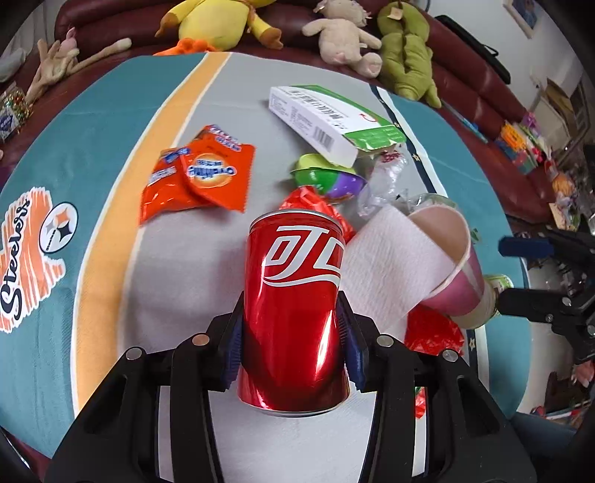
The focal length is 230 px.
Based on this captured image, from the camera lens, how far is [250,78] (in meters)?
0.298

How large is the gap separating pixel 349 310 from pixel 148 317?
12.8 centimetres

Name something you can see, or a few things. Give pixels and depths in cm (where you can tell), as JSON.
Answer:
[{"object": "white tissue", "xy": [386, 256], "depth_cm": 14.1}, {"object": "red soda can", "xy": [293, 297], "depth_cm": 9.3}, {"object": "pink paper cup", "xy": [459, 289]}]

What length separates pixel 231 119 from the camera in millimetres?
235

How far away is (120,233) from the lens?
14.8cm

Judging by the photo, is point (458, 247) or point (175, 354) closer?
point (175, 354)

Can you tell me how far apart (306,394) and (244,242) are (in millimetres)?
118

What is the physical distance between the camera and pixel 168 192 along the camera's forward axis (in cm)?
14.6

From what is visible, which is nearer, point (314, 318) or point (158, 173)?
point (314, 318)

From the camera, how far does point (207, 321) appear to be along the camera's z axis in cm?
13.7

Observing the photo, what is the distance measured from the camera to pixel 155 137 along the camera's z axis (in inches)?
7.95

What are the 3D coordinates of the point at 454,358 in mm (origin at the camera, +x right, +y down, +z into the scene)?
(61, 44, 60)

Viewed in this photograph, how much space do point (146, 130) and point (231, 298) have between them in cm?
21.9

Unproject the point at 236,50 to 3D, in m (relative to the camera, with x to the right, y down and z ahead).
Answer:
(-0.163, -0.569, 0.487)

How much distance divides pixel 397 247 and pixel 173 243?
0.160 meters

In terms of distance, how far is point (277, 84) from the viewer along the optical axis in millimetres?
304

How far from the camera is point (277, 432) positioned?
11.2 centimetres

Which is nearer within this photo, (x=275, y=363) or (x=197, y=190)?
(x=275, y=363)
